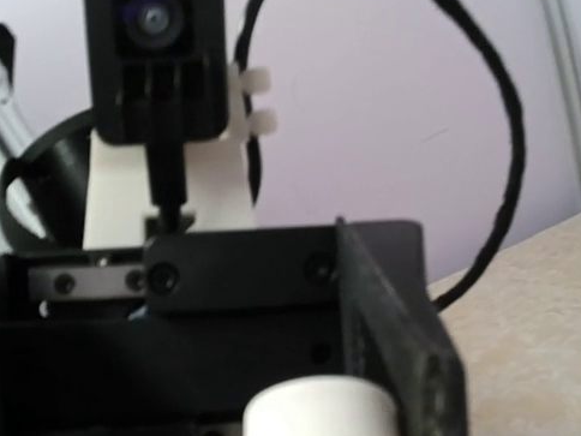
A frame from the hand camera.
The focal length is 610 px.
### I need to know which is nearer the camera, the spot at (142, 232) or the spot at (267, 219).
The spot at (142, 232)

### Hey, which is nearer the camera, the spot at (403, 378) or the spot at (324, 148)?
The spot at (403, 378)

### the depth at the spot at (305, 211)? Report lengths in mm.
About 779 mm

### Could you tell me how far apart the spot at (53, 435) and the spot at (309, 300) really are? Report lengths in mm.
About 73 mm

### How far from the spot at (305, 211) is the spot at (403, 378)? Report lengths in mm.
About 684 mm

